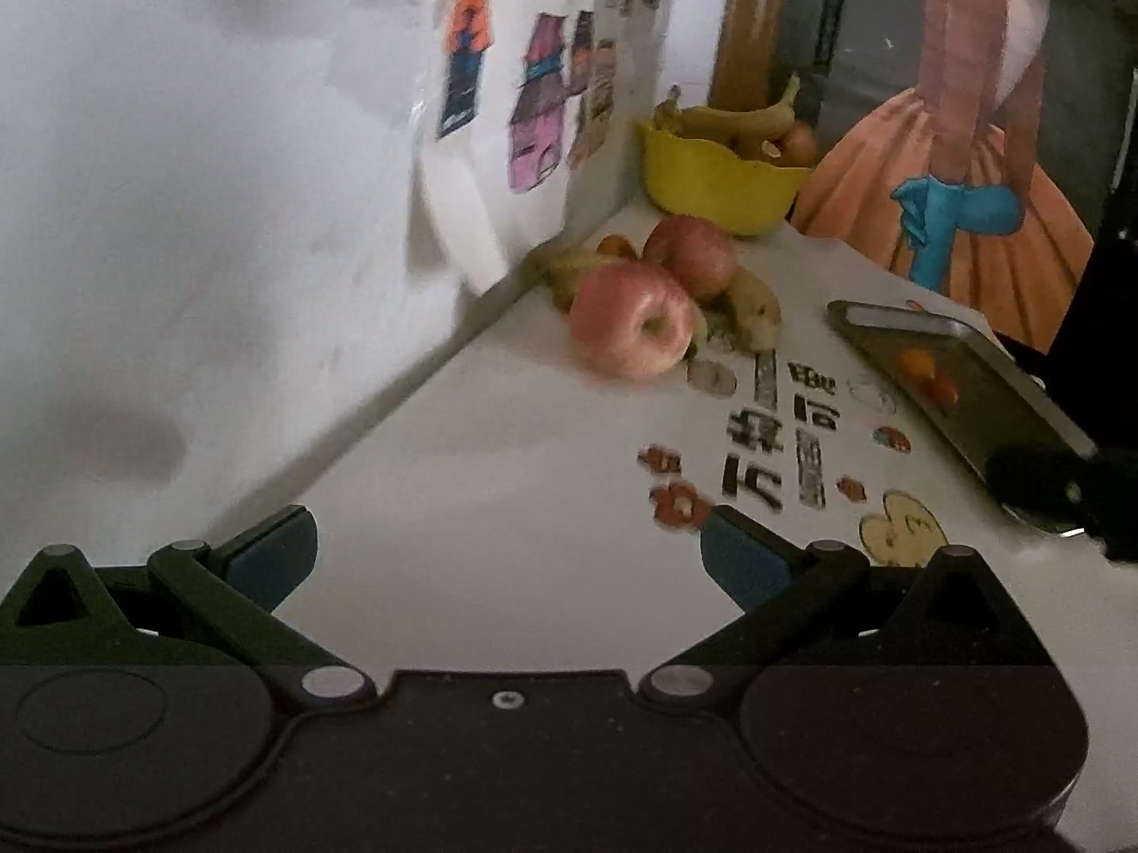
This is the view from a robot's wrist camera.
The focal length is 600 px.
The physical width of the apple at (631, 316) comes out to 6.7 cm.
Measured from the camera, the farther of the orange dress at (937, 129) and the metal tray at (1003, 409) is the orange dress.
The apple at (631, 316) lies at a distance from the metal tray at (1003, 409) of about 36.3 cm.
